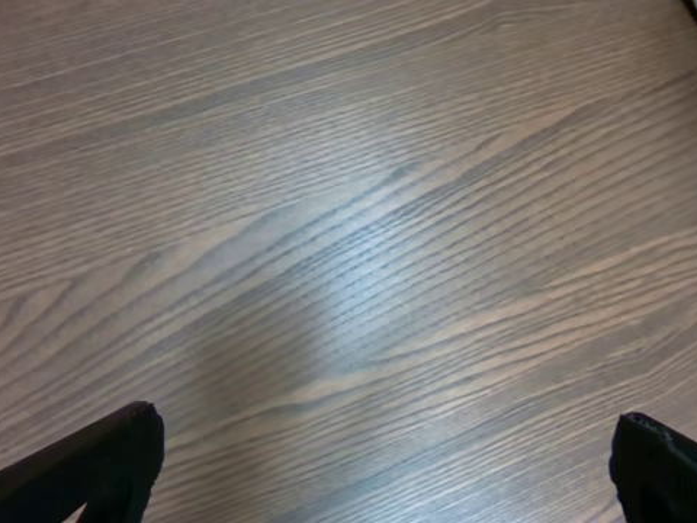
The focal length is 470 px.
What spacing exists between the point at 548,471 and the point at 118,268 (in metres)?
0.329

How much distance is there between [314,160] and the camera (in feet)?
1.113

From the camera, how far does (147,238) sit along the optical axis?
1.066 feet

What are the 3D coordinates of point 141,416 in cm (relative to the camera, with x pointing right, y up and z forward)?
(-3.9, -2.9, 9.2)

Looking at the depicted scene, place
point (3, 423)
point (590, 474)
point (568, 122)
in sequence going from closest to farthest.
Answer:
1. point (3, 423)
2. point (590, 474)
3. point (568, 122)

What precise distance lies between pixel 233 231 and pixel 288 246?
3.8 cm

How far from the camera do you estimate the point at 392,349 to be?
1.078 feet

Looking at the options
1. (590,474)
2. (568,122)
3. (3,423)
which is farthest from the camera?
(568,122)

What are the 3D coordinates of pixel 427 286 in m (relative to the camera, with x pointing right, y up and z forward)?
(0.057, -0.018, 0.335)

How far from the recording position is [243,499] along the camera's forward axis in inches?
12.25

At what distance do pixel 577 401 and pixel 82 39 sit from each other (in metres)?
0.433

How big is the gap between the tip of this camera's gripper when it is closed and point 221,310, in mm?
246

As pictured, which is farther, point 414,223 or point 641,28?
point 641,28

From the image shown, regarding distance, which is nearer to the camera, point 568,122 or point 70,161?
point 70,161

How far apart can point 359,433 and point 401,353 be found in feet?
0.200

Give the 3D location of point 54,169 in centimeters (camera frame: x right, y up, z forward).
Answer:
(-19.1, 6.0, 32.6)

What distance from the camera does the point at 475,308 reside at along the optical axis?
33.6 cm

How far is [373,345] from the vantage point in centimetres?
32.8

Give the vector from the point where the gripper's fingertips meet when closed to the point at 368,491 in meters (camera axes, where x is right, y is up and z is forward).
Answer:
(0.006, -0.122, 0.222)

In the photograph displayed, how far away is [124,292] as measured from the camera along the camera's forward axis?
32.0 cm

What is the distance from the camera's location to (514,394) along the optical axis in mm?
332

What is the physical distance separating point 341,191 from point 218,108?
103 mm

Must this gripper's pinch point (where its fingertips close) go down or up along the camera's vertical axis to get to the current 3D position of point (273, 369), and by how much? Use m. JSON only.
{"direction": "down", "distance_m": 0.038}

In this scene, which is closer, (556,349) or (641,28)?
(556,349)

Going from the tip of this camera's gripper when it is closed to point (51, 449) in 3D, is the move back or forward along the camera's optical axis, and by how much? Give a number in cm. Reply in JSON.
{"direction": "back", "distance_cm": 1.9}

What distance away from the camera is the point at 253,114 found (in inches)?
13.36

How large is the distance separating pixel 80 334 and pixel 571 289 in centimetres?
34.1
